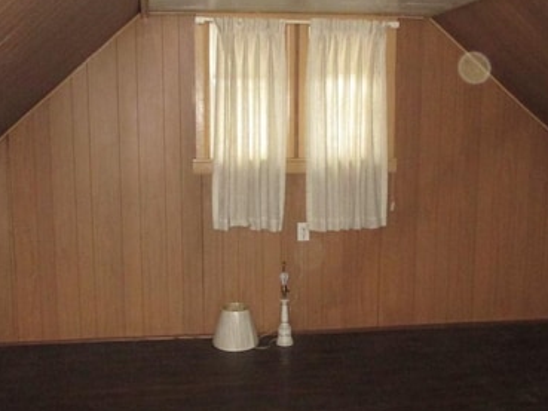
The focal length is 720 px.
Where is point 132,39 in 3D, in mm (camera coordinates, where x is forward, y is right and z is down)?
(4669, -899, -1058)

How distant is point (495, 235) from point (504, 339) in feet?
2.49

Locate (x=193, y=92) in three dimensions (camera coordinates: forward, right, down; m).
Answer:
(4.74, -0.52, -0.73)

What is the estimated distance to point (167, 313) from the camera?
488cm

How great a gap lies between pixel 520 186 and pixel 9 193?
11.5ft

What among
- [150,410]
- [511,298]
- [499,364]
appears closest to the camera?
[150,410]

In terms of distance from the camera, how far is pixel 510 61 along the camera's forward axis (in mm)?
4550

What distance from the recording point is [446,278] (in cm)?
516

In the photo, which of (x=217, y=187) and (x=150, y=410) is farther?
(x=217, y=187)

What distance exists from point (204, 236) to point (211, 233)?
0.05 m

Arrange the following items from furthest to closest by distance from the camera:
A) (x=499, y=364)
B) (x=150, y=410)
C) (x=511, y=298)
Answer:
(x=511, y=298)
(x=499, y=364)
(x=150, y=410)

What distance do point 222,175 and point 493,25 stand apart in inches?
74.1

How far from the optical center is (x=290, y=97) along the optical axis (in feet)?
15.9

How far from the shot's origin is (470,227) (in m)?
5.15

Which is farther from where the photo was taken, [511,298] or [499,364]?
[511,298]

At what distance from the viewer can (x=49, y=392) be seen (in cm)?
396

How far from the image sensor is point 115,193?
15.6 feet

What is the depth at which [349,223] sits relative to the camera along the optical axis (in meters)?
4.89

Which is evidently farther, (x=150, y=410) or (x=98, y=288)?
(x=98, y=288)

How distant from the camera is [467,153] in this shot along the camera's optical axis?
510 centimetres

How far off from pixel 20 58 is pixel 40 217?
1.70m

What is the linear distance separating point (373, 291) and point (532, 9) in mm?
2190

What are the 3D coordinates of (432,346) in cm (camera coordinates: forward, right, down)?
(474, 105, 94)
